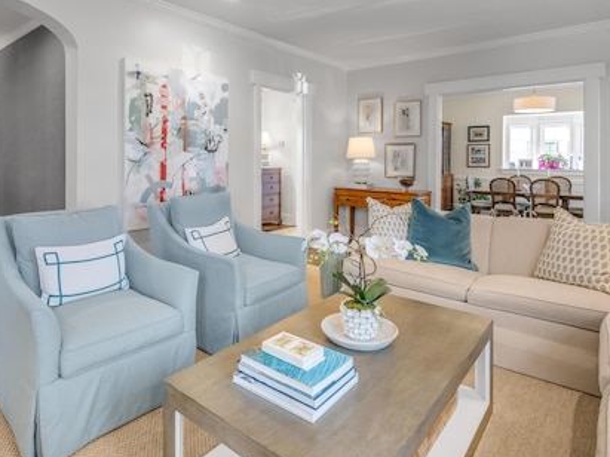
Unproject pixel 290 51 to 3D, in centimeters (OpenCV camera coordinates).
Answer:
(-18, -203, 493)

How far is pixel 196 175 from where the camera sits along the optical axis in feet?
12.9

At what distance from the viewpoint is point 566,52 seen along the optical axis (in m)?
4.50

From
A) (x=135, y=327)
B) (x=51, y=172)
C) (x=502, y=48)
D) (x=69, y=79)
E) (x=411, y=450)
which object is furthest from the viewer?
(x=502, y=48)

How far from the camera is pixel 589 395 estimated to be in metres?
2.35

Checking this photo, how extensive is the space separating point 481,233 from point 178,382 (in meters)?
2.47

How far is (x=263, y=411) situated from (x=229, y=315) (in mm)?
1246

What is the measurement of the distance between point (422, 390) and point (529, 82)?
4.30 meters

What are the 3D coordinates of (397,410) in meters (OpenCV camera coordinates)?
(0.27, 0.54, 1.35)

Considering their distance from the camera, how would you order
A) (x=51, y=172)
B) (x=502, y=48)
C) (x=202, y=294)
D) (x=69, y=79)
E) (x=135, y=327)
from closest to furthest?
(x=135, y=327) → (x=202, y=294) → (x=69, y=79) → (x=51, y=172) → (x=502, y=48)

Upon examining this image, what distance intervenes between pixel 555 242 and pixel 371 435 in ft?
6.95

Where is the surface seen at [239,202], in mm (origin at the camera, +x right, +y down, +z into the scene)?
(-678, -270, 4466)

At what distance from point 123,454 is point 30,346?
0.57 m

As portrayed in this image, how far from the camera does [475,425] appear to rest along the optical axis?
6.09 feet

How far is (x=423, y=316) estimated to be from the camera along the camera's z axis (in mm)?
2088

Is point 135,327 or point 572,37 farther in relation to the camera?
point 572,37

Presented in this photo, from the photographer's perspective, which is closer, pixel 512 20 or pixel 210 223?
pixel 210 223

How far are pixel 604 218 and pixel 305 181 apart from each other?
10.3ft

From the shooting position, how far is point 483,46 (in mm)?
4900

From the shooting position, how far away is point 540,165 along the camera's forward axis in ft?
26.4

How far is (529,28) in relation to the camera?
443 cm

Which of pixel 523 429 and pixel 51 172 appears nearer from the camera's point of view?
pixel 523 429

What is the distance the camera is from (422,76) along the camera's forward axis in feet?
17.7
